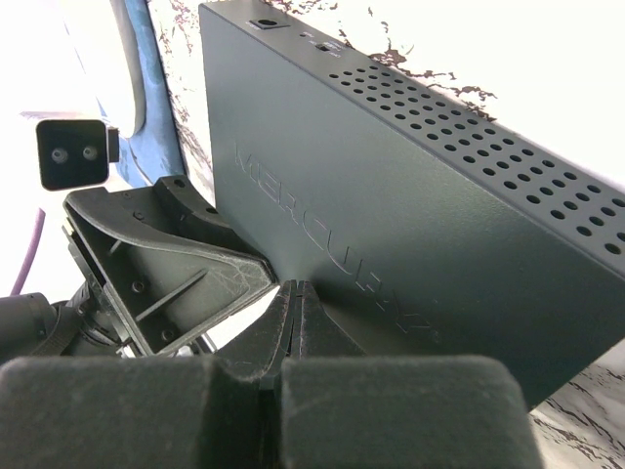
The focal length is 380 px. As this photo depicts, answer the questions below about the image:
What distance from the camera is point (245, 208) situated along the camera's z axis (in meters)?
0.172

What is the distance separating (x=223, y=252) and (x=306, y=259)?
0.046 metres

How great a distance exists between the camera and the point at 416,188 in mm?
87

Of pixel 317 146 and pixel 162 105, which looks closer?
pixel 317 146

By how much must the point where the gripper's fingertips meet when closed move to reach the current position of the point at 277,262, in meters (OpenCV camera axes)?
(-0.010, -0.008, 0.017)

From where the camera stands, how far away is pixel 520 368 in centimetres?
8.2

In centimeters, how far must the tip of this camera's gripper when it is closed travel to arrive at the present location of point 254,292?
3.1

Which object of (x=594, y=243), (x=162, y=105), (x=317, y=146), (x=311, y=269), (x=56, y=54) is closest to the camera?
(x=594, y=243)

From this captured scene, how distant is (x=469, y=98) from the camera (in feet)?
0.314

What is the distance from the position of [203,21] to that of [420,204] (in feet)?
0.354

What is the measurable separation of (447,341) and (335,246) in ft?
0.148

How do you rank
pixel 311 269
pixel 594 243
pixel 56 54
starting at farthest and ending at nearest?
1. pixel 56 54
2. pixel 311 269
3. pixel 594 243

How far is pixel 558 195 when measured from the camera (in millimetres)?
73

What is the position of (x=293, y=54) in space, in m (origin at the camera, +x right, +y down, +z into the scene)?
(-0.006, -0.053, 0.111)

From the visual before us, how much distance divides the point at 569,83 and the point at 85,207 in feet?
0.662

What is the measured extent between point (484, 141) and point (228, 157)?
0.368 feet

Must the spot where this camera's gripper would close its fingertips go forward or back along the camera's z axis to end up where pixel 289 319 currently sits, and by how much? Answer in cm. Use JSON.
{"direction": "back", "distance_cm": 4.8}

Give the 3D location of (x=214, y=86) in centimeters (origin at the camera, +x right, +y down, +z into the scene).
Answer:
(-4.0, -5.9, 15.1)

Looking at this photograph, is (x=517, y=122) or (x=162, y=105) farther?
(x=162, y=105)

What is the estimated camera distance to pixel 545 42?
78 millimetres

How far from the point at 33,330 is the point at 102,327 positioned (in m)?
0.039

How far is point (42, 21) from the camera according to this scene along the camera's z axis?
0.457 meters

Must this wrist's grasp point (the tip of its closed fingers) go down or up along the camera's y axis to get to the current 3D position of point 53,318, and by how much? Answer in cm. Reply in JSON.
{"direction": "down", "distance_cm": 3.3}

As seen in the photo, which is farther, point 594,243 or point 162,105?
point 162,105

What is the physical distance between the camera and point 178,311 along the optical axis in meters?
0.189

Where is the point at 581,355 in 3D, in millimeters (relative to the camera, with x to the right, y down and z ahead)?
(49, 22, 70)

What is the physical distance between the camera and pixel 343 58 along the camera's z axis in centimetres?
11.3
